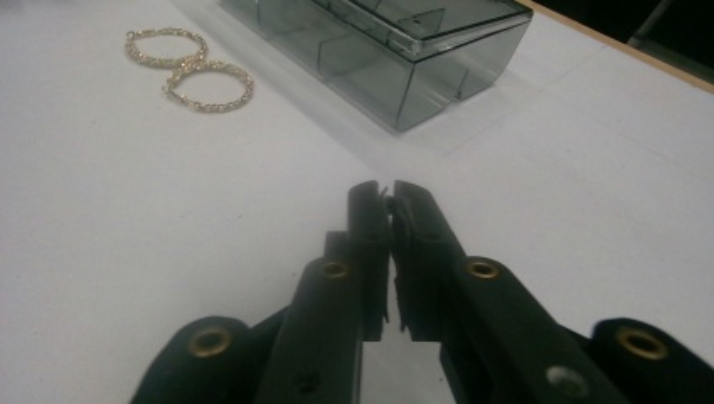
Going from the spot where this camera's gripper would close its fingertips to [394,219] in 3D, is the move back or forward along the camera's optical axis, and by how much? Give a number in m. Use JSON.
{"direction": "back", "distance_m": 0.026}

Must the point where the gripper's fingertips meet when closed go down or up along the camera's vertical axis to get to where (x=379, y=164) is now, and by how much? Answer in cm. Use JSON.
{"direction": "up", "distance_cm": 2.5}

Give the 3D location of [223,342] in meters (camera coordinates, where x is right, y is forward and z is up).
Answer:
(-0.020, 0.054, -0.021)

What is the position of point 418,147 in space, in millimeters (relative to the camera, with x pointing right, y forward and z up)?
(33, 196, 29)

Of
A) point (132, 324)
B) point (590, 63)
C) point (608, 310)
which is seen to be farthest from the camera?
point (590, 63)

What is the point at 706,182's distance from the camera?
22.2cm

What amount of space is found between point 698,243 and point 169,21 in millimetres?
331

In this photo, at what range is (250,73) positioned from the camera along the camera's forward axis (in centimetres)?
21.4

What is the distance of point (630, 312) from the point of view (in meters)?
0.149

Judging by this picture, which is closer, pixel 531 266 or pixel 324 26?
pixel 531 266

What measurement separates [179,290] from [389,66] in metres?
0.133

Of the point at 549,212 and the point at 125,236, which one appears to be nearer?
the point at 125,236

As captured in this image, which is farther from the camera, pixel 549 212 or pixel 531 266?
pixel 549 212

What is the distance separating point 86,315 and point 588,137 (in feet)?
0.894

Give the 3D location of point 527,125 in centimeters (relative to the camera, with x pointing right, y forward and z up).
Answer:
(10.8, 22.9, 4.8)

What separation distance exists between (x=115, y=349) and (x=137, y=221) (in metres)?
0.048

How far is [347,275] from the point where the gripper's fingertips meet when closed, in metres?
0.047

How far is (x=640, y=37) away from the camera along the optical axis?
4.277ft

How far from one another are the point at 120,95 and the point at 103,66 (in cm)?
2.9

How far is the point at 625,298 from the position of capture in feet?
0.502

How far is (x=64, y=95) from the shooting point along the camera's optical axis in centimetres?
17.6

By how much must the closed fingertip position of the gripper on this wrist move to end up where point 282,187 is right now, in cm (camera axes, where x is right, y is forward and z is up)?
(-4.1, 4.9, 1.3)

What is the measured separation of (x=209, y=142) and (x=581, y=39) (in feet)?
1.173

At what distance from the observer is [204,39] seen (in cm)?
23.0

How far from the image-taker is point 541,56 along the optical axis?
1.001 feet

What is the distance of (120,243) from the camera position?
0.131 m

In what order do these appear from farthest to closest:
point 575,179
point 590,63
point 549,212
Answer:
1. point 590,63
2. point 575,179
3. point 549,212
